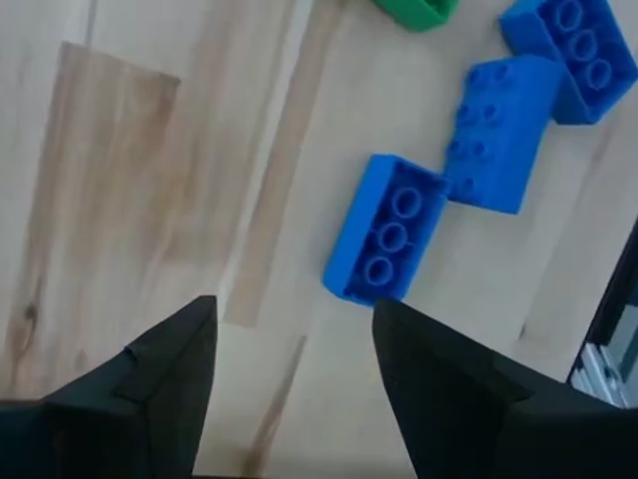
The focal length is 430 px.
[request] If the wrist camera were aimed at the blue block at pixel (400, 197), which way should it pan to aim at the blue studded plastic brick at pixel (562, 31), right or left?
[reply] Right
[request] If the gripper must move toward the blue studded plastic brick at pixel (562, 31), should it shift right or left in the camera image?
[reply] Right
